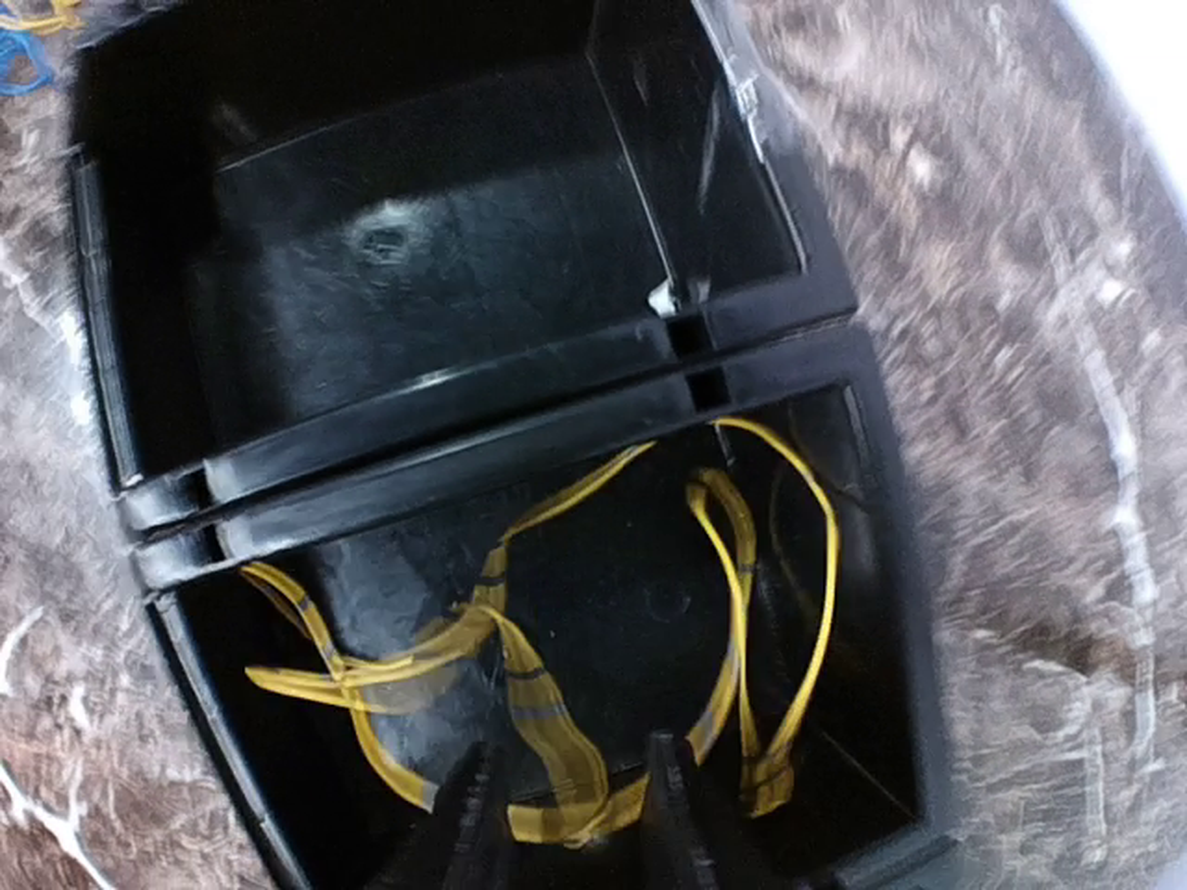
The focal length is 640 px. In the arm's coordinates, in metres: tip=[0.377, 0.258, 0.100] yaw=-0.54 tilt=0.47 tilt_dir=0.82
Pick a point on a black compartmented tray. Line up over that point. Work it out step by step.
Black compartmented tray: at (429, 466)
Going straight down, the gripper lands at: (548, 631)
Error right in the picture ~ -0.023 m
Error up in the picture ~ 0.049 m
Picture right, in the arm's axes = (cos(yaw), sin(yaw)) = (cos(-0.54), sin(-0.54)) = (0.858, -0.514)
Picture up, in the arm's axes = (-sin(yaw), cos(yaw)) = (0.514, 0.858)
Move = error right * picture right + error up * picture up = -0.023 * (0.858, -0.514) + 0.049 * (0.514, 0.858) = (0.005, 0.054) m
Target = tip + move = (0.377, 0.258) + (0.005, 0.054) = (0.382, 0.312) m
Distance to move = sqrt(0.005**2 + 0.054**2) = 0.054 m
Lined up to begin with (within 0.02 m)? 0.054 >= 0.02, so no
